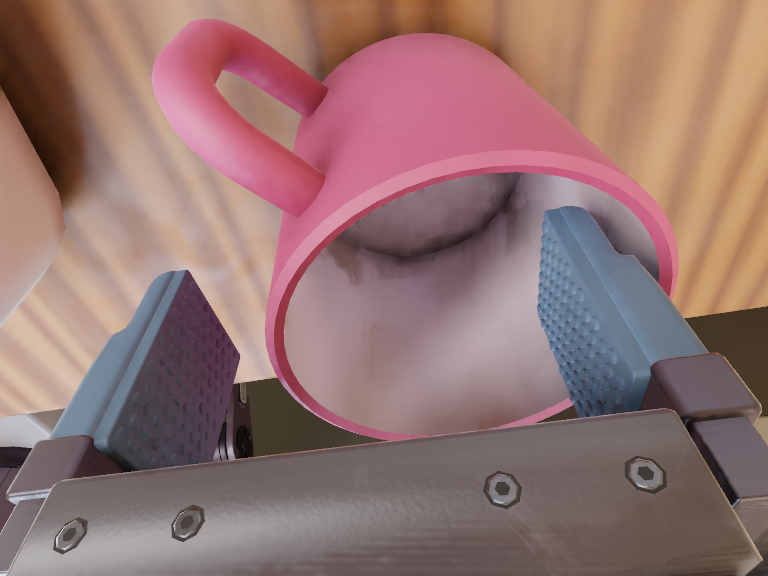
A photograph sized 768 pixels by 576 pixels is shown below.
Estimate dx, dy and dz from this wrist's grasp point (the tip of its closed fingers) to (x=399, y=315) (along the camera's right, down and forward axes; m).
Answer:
(0.009, 0.009, 0.038)

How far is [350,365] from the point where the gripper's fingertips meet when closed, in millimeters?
25

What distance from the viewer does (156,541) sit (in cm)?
6.2

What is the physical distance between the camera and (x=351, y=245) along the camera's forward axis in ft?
0.612

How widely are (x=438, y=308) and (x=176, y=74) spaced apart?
0.118 m

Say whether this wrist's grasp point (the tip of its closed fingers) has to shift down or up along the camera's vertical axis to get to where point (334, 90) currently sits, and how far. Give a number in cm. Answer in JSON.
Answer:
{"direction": "up", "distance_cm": 5.7}

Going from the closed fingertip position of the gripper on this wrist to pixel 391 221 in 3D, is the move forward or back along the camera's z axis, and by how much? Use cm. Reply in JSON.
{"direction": "forward", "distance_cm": 5.2}

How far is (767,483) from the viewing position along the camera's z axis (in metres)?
0.060

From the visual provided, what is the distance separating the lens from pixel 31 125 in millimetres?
161

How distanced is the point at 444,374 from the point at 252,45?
0.111 m

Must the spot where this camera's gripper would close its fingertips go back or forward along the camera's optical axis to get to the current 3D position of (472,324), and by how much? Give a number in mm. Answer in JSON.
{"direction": "forward", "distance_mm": 32}

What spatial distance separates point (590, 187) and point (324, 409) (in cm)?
9.1

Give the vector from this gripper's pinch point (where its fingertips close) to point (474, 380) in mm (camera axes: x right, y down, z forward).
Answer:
(33, 29, 16)

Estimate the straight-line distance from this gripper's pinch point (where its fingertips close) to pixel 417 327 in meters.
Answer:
0.040

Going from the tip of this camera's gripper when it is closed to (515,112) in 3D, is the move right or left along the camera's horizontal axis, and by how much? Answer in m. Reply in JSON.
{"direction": "right", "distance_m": 0.029}

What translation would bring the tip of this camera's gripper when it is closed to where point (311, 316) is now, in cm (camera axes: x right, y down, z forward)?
(-1.8, 0.7, 0.2)

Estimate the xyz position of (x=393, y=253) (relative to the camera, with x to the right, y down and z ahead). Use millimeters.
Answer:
(4, -15, 194)

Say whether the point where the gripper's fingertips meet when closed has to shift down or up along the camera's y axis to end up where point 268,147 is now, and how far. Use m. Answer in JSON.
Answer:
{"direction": "up", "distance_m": 0.027}

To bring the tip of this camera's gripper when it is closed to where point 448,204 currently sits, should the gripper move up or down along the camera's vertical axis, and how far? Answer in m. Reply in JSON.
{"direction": "up", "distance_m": 0.034}

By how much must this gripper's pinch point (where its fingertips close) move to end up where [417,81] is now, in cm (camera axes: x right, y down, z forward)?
(1.1, -4.9, -2.6)
